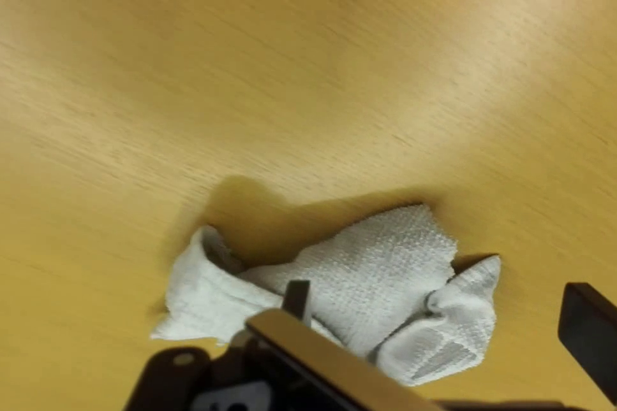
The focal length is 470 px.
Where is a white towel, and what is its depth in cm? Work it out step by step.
Pixel: (411, 320)
Edge pixels: (183, 251), (493, 309)
Span in the image = √((493 - 183)² + (309 - 251)²) = 315 px
True span ≈ 24.0 cm
Distance from the camera = focal length × true span / span in the image = 470 × 24.0 / 315 = 35.8 cm
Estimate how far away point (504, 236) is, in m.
0.37
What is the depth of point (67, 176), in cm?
33.4
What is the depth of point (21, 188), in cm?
34.1
